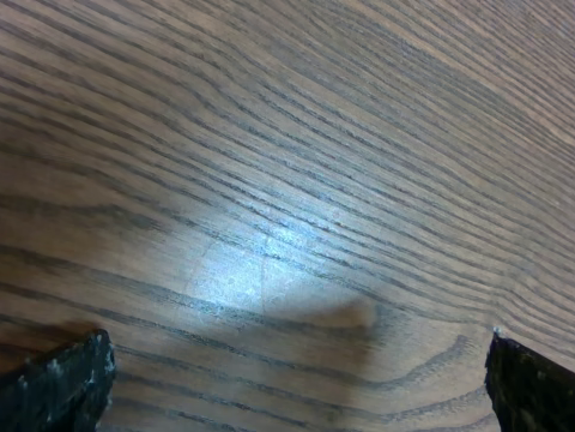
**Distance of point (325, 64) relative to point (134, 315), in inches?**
Close to 3.7 inches.

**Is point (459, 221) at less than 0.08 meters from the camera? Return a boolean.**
False

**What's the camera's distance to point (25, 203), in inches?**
3.9 inches, roughly.

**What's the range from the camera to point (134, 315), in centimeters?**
Estimated at 10.5 centimeters.

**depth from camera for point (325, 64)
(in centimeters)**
Depth: 12.6 centimeters.

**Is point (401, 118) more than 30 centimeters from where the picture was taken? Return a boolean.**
False

